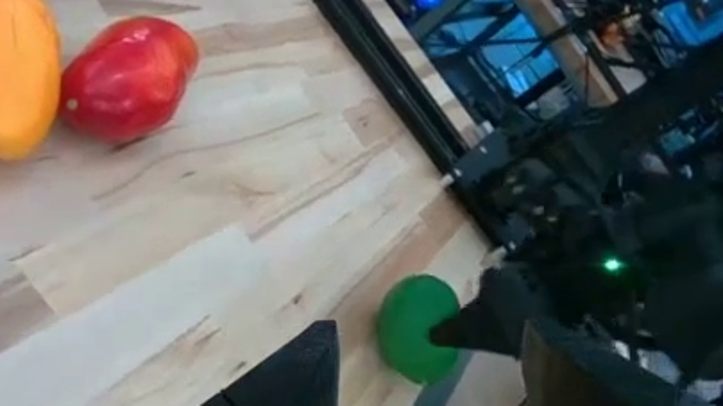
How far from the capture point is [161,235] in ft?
1.23

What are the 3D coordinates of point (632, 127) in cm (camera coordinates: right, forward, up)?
(27.0, 57.4, 7.4)

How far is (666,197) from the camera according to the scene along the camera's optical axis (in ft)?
1.13

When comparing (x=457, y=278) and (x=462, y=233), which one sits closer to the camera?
(x=457, y=278)

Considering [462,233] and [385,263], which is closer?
[385,263]

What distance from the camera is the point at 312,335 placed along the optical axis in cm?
9.6

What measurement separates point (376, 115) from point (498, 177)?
17.0cm

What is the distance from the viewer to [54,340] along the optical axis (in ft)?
0.96

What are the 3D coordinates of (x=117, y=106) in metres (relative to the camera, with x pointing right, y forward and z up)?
(-0.146, 0.355, 0.057)

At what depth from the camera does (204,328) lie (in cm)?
36.0

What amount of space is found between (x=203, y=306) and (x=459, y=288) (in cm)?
30.3

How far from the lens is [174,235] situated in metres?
0.38

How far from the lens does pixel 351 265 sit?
0.49m

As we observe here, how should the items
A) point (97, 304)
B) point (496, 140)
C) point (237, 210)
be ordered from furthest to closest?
point (496, 140), point (237, 210), point (97, 304)

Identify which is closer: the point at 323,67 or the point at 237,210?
the point at 237,210

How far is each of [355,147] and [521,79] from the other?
2735 mm

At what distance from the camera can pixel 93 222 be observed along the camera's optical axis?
1.138 ft

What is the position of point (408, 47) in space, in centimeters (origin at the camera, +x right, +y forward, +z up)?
(6.7, 82.8, 21.6)

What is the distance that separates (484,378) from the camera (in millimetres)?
539

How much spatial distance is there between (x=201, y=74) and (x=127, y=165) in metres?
0.13

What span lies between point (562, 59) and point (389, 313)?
1577 mm

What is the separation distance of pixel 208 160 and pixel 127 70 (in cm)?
9.8

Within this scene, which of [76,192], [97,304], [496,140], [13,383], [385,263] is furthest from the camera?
[496,140]
